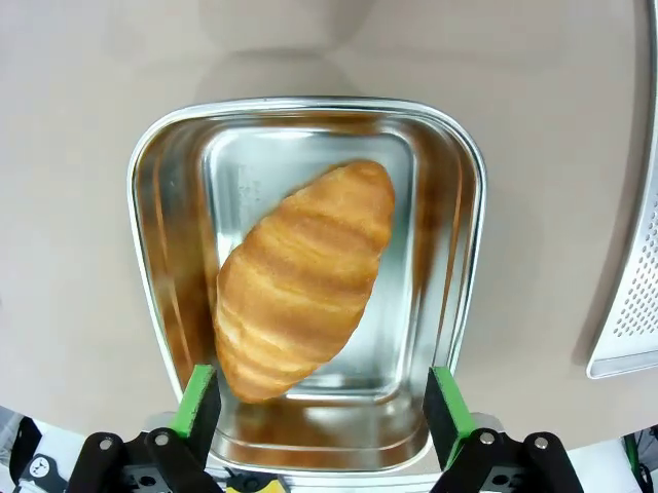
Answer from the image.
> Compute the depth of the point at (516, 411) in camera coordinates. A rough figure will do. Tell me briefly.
Approximately 0.24 m.
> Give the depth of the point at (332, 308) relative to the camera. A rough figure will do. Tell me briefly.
Looks like 0.14 m.
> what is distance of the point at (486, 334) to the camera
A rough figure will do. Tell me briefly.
Looks like 0.21 m.
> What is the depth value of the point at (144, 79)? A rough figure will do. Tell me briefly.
Roughly 0.14 m.
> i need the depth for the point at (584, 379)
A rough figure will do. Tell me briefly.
Depth: 0.23 m.
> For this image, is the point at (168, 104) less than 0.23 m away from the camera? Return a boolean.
True
